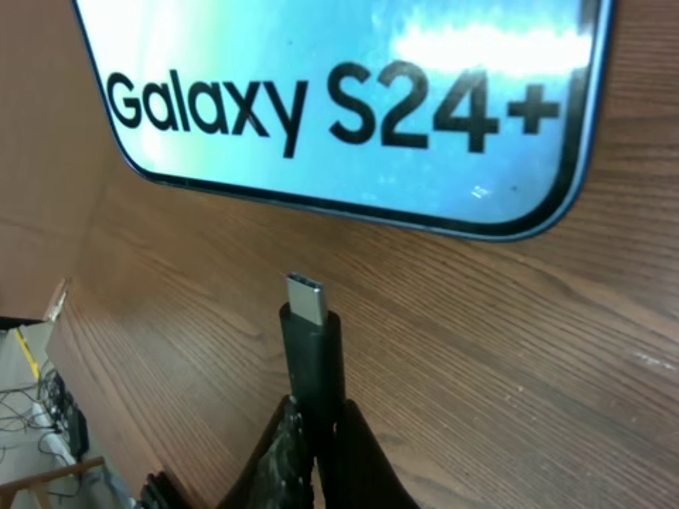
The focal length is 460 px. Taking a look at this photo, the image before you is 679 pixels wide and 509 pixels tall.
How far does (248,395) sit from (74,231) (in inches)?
18.86

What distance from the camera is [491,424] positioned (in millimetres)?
316

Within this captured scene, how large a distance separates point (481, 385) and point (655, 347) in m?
0.108

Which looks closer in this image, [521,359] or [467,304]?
[521,359]

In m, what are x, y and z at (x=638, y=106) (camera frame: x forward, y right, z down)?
(0.302, 0.196, -0.097)

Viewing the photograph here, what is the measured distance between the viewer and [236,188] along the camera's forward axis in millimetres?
67

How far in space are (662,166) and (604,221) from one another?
0.151ft

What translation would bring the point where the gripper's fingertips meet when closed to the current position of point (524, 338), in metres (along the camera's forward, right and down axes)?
(0.220, 0.128, 0.023)

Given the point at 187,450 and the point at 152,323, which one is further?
the point at 152,323

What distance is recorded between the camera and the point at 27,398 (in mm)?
2696

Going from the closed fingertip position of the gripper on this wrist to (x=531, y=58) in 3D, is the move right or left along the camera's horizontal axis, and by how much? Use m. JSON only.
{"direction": "right", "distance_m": 0.018}

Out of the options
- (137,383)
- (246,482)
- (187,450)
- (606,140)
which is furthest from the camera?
(137,383)

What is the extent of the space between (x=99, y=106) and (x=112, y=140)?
55 mm

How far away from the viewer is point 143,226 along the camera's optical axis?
2.135ft

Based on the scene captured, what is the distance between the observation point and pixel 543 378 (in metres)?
0.302

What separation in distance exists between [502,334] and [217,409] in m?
0.311

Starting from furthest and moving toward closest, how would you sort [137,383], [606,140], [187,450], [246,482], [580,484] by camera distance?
1. [137,383]
2. [187,450]
3. [606,140]
4. [580,484]
5. [246,482]

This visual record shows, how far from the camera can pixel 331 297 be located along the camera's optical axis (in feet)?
1.381

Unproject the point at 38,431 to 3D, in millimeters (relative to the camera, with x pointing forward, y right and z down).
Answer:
(2528, -1689, 997)

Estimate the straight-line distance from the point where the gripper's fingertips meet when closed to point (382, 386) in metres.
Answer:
0.288

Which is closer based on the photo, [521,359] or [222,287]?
[521,359]

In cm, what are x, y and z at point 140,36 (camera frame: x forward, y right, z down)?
(6.4, -2.8, -3.1)

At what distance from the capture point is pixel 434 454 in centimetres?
33.5

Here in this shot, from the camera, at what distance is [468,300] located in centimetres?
34.4

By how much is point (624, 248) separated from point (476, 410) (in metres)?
0.145

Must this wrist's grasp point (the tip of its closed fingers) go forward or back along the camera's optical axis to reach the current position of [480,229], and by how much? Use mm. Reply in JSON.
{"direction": "back", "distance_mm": 46}

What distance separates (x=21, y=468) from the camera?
254.7 cm
